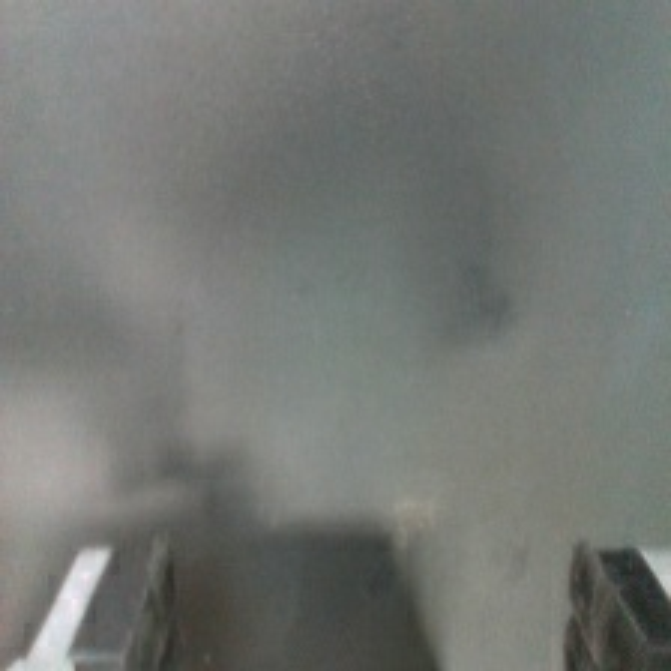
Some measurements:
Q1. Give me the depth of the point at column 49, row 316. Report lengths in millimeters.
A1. ~86 millimeters

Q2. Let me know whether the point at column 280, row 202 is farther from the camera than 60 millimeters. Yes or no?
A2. yes

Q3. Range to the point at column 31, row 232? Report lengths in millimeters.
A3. ~83 millimeters

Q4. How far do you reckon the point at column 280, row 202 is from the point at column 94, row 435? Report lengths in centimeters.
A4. ~4.4 centimeters

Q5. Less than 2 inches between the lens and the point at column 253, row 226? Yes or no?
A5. no

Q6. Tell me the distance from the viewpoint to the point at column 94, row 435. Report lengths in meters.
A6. ~0.091 meters

